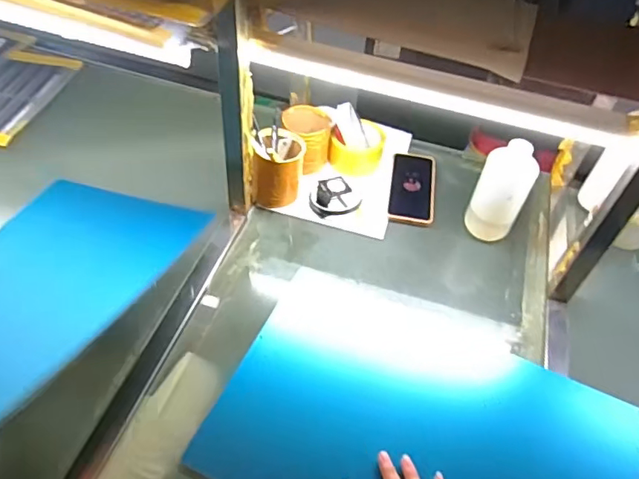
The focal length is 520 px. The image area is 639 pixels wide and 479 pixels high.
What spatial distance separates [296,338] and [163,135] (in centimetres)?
70.4

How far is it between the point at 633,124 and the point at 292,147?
47.2cm

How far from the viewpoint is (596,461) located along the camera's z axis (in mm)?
627

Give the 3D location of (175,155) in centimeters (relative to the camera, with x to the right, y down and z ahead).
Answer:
(-34.5, -20.3, 123.8)

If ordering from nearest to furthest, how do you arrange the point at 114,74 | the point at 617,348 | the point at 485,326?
1. the point at 485,326
2. the point at 114,74
3. the point at 617,348

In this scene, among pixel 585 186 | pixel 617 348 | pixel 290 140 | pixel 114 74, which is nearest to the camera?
pixel 290 140

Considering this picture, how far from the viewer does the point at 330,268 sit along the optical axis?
0.782 meters

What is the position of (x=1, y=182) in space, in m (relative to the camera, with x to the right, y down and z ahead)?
(-0.663, -0.118, 1.074)

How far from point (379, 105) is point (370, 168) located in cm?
22.8

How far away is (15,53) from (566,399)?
1.205m

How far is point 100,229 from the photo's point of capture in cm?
78.0

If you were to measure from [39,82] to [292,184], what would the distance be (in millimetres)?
604

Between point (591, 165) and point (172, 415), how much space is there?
0.785 meters

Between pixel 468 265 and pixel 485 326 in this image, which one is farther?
pixel 468 265

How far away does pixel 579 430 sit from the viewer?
25.60 inches

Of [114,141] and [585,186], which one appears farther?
[114,141]

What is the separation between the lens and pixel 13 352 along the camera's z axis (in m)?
0.676

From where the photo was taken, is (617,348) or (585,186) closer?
(585,186)

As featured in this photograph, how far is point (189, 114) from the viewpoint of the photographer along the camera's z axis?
3.923 feet

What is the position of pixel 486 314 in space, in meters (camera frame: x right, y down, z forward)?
(0.241, 0.109, 0.744)

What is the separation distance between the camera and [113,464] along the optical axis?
578mm

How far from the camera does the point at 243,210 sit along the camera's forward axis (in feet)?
2.738

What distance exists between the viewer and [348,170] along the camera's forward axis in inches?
35.74
